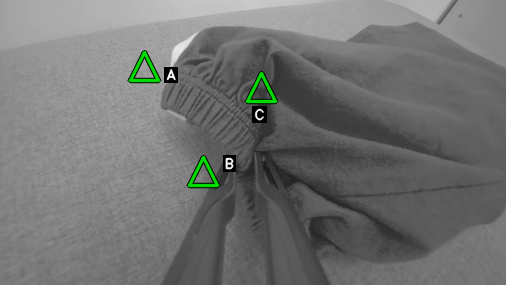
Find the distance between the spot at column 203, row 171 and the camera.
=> 4.4 in.
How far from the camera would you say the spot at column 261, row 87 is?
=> 3.6 in.
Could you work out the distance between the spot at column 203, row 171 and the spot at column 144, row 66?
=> 4.2 in.
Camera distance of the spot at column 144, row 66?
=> 6.3 in.
